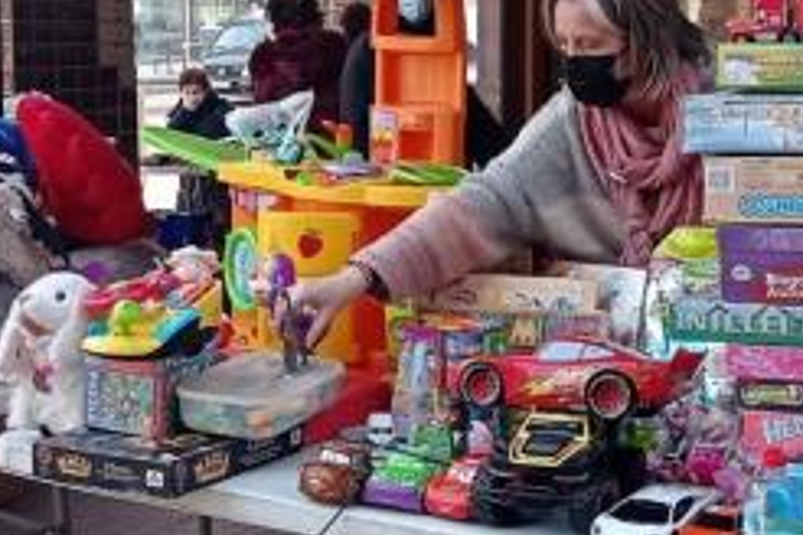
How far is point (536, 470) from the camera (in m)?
2.709
